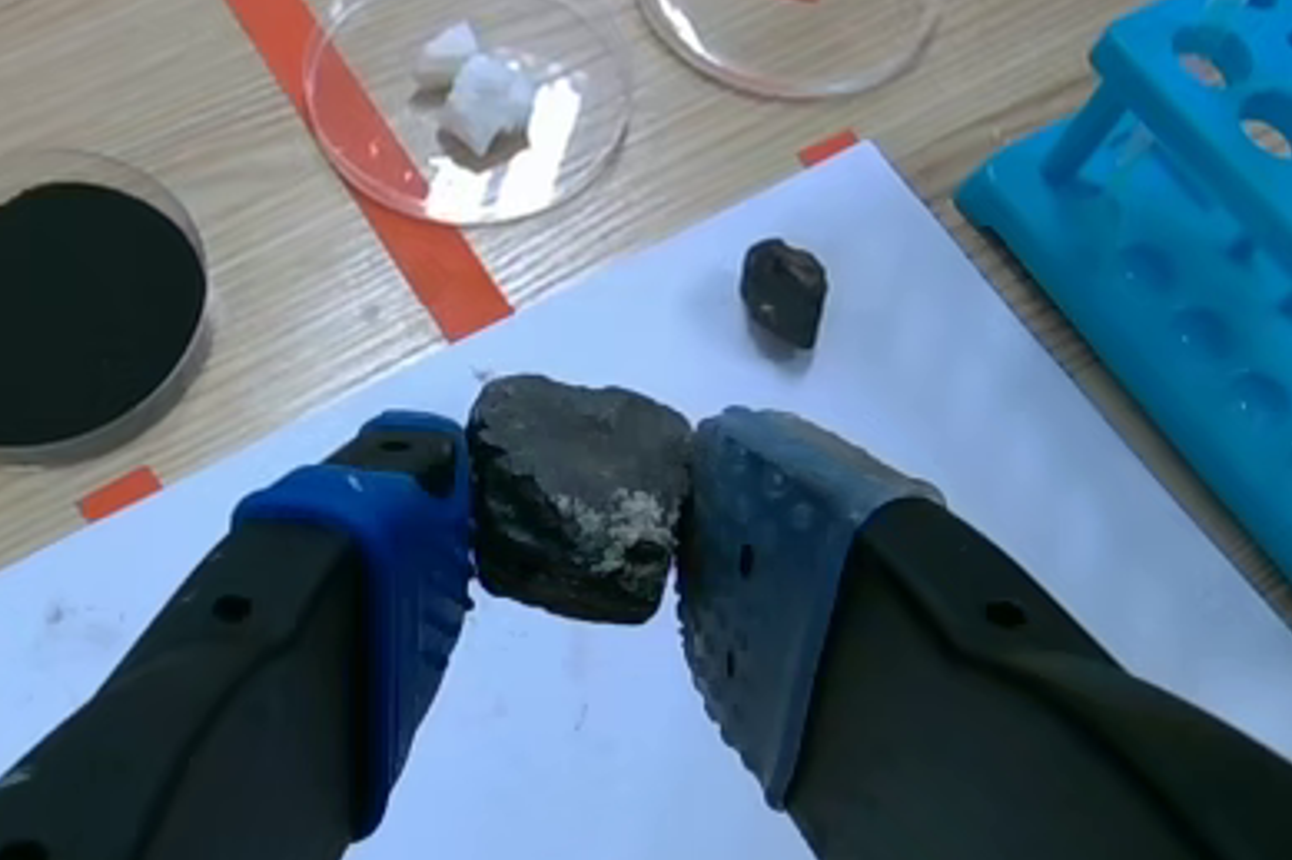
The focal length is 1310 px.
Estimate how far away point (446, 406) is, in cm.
33.5
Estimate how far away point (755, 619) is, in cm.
12.8
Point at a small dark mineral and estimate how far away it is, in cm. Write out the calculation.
Position in the image: (576, 466)
Opposite edges: (552, 612), (588, 389)
Apparent size = sqrt((588 - 552)**2 + (612 - 389)**2) = 226 px
Actual size ~ 2.5 cm
Depth = focal length * actual size / apparent size = 1310 * 2.5 / 226 = 14.5 cm
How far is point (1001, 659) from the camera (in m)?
0.10
